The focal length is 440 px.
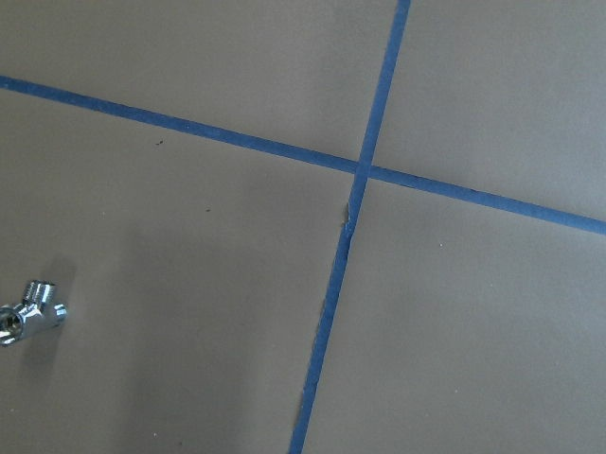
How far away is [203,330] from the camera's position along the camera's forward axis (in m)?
0.336

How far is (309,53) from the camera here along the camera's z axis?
34.8 centimetres

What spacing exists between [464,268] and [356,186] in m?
0.105

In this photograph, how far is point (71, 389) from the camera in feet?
1.092

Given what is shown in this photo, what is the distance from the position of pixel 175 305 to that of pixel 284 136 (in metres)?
0.156

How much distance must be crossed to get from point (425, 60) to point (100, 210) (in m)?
0.281

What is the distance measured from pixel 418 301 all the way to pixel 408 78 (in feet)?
0.579

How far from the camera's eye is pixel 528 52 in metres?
0.350

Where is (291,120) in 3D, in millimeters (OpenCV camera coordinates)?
(-10, -83, 345)

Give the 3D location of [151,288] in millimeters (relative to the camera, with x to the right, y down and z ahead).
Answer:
(-117, 48, 337)

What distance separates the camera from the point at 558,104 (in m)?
0.348

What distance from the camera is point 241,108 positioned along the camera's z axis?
34.5 centimetres

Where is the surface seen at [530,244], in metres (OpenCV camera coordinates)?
(0.177, 0.015, 0.343)

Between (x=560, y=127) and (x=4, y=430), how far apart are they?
492mm

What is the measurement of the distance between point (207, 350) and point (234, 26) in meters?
0.256

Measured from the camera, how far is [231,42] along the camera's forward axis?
13.68 inches

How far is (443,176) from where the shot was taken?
344 millimetres

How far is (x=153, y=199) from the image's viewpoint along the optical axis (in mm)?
341
